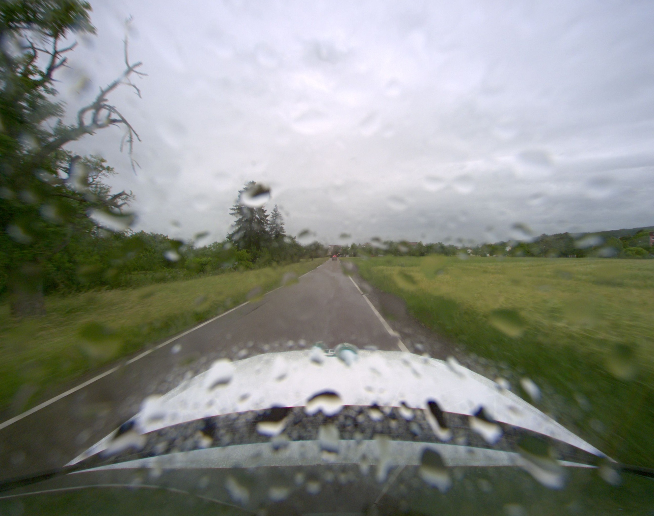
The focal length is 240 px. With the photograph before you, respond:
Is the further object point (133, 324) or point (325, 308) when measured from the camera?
point (325, 308)

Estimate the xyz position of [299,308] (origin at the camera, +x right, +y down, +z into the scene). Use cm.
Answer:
(-97, 157, 745)

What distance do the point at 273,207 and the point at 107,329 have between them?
56.2m

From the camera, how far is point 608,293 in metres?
5.84

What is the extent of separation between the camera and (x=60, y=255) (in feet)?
20.8

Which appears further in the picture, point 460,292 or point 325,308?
point 325,308

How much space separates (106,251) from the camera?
1571 cm

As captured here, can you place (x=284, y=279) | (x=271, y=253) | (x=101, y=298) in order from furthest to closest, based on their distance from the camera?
(x=271, y=253)
(x=284, y=279)
(x=101, y=298)

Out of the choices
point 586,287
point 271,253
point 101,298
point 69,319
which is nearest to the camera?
point 69,319

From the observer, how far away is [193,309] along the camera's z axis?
22.7ft

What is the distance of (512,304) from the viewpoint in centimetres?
452

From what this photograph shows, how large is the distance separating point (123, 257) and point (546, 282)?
867 inches

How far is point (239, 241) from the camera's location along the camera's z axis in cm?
5088

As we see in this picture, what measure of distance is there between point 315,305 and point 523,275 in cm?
910

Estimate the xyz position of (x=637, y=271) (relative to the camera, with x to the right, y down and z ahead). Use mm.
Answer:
(13208, 638, 10552)

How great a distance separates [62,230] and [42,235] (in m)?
0.45

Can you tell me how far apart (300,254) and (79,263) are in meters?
61.3

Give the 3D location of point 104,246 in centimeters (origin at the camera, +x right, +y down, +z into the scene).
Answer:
(-1485, -62, 1598)

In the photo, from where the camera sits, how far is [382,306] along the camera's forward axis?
7542 mm

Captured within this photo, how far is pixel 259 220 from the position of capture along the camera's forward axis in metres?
52.6

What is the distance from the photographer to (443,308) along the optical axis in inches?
206

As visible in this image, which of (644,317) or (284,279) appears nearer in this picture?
(644,317)

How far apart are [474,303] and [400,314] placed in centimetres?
214
